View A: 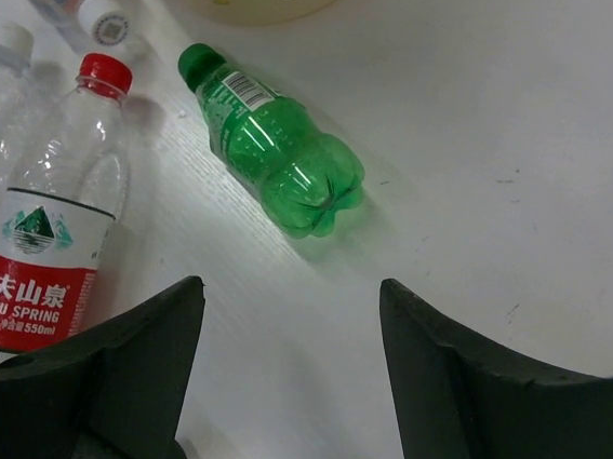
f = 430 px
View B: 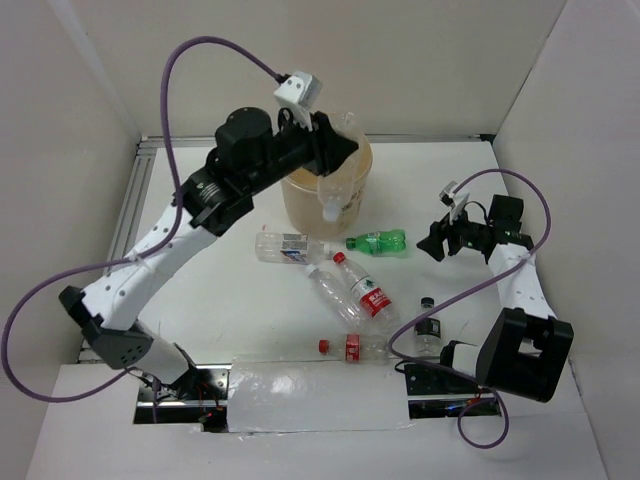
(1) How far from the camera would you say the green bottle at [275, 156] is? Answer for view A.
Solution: 23.4 centimeters
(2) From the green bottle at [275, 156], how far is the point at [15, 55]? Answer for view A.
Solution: 21.5 centimeters
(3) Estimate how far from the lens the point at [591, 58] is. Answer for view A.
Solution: 29.2 centimeters
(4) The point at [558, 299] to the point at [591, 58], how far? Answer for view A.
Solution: 16.9 centimeters
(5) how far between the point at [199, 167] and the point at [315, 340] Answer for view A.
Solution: 14.3 centimeters
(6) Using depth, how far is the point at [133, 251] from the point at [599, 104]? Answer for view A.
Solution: 33.3 centimeters
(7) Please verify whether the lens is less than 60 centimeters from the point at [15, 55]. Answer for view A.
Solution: yes
